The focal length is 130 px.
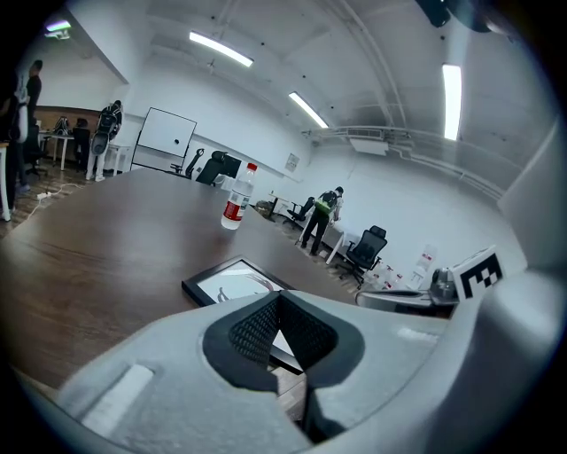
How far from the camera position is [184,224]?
0.327 m

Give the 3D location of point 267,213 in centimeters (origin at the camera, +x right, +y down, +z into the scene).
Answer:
(-38.4, -37.6, 423.7)

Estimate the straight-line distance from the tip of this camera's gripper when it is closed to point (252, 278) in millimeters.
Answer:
160

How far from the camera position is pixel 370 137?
234.2 cm

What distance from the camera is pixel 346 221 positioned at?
3.260 m

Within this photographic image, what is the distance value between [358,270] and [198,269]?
10.137ft

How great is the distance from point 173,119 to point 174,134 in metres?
0.365

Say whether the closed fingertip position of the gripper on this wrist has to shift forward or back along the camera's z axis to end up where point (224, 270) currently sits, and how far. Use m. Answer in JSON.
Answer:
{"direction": "forward", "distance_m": 0.126}

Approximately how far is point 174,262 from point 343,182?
410.1cm

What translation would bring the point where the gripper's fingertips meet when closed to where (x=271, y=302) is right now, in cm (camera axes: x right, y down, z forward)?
(-1.4, 0.6, -1.6)

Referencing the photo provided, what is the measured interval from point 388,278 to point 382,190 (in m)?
2.021

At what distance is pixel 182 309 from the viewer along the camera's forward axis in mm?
136

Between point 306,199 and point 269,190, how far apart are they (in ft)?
4.175

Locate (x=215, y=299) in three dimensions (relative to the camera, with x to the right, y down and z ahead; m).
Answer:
(-0.093, 0.107, 0.168)

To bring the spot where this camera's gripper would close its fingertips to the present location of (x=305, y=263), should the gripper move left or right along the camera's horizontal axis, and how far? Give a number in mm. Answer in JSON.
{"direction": "right", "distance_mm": 75}

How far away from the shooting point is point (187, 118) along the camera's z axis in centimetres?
224.7

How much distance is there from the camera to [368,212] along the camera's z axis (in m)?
2.865

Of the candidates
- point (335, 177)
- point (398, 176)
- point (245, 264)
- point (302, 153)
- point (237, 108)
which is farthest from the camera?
point (302, 153)

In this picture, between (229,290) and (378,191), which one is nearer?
(229,290)

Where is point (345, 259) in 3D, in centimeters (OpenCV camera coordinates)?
(160.4, 84.9, 305.9)

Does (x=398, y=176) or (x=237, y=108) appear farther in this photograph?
(x=237, y=108)

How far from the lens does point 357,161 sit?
3.284 meters

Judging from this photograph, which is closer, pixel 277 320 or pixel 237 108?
pixel 277 320

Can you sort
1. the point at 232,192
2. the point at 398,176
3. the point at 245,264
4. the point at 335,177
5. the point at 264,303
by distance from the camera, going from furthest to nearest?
the point at 335,177 > the point at 398,176 > the point at 232,192 > the point at 245,264 > the point at 264,303

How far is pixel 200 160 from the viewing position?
288.7 centimetres

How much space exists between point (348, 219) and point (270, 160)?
2.860 m

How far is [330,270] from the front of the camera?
232.6 cm
